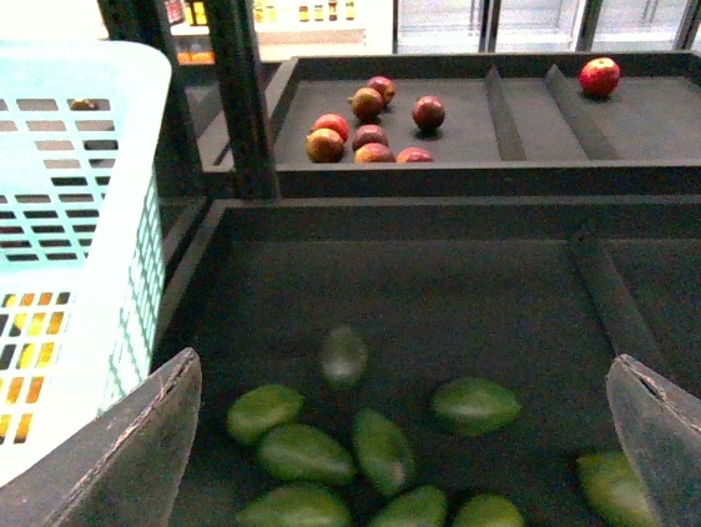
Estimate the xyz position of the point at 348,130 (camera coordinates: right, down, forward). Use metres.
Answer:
(-0.004, -0.285, 1.064)

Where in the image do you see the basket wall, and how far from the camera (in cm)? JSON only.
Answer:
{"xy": [50, 265], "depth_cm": 42.9}

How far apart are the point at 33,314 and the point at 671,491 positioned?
0.446m

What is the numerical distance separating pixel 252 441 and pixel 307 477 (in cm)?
7.0

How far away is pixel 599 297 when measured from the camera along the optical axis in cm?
68.3

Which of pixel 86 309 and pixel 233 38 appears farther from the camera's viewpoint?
pixel 233 38

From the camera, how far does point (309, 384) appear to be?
0.571 metres

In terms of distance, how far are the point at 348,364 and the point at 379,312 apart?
0.128m

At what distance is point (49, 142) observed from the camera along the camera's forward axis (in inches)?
13.61

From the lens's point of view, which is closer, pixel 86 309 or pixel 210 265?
pixel 86 309

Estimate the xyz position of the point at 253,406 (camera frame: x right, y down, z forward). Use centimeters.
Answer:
(-9.5, 14.1, 49.5)

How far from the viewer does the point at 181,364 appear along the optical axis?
0.303 feet

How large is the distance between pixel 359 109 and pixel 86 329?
3.166 ft

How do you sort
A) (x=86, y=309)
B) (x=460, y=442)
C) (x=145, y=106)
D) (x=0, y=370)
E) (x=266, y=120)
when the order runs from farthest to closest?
(x=266, y=120) > (x=460, y=442) > (x=0, y=370) > (x=145, y=106) > (x=86, y=309)

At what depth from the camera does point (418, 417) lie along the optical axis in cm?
53.7

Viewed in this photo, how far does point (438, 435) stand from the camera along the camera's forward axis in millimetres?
517

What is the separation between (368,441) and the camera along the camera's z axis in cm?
46.4

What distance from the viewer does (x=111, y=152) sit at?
0.359 m
